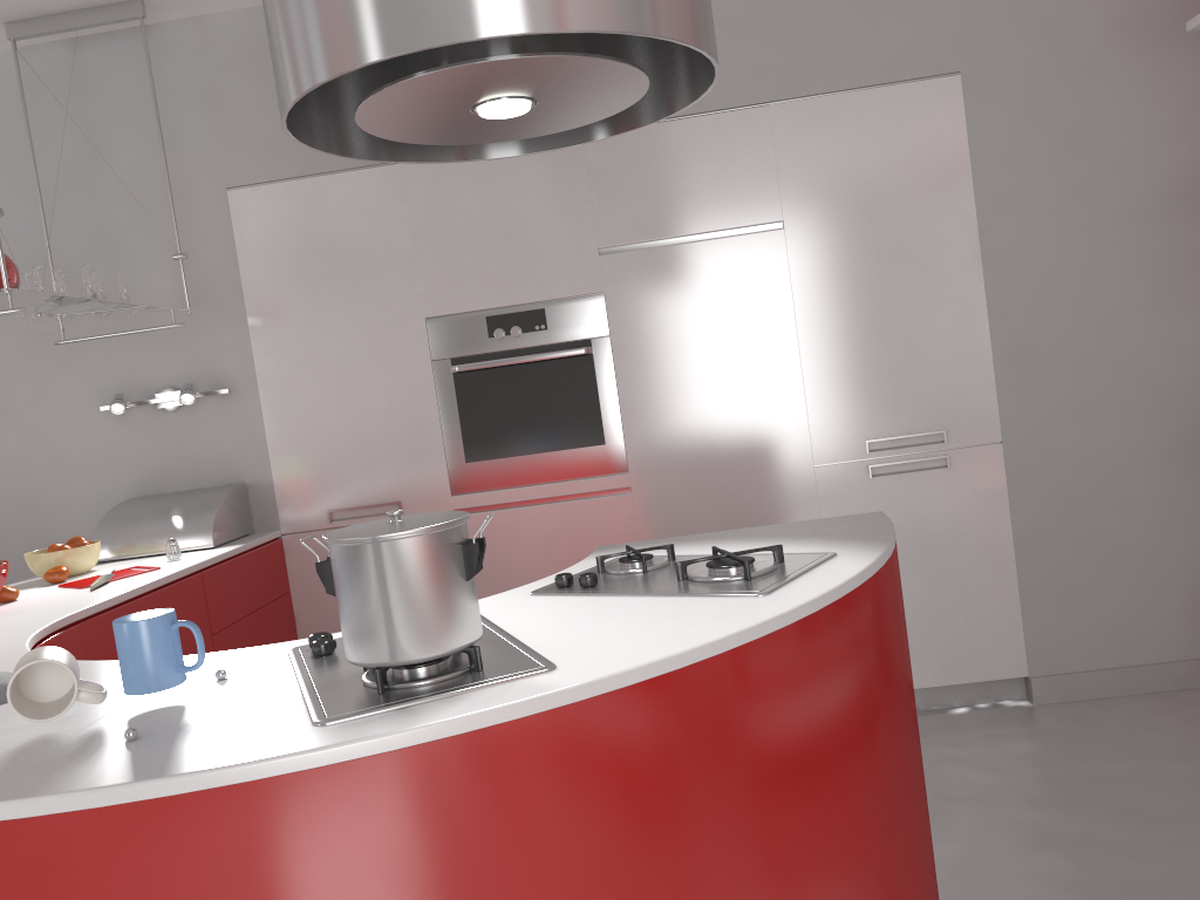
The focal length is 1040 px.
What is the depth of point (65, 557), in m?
3.005
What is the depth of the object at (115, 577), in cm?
285.6
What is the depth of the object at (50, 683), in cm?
135.8
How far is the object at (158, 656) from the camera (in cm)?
142.7
